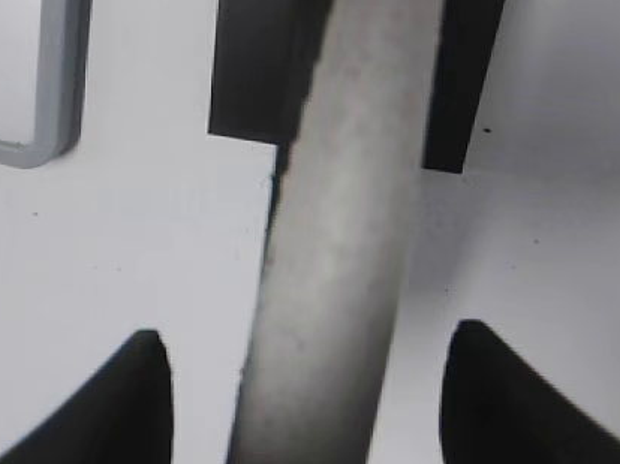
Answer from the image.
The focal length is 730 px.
Question: Along the line the hand is pointing, how far ahead of the fingertips does the knife stand located at <261, 6> lie (inches)? Roughly is fine.
Answer: about 4 inches

Question: From the hand camera, give the knife stand located at <261, 6>'s vertical offset from the gripper centerline. Measure in inches. Roughly is fine.
Answer: 2 inches up

Question: Gripper vs the knife handle located at <336, 232> in the camera picture: move up or move down to point straight at it?
Answer: up

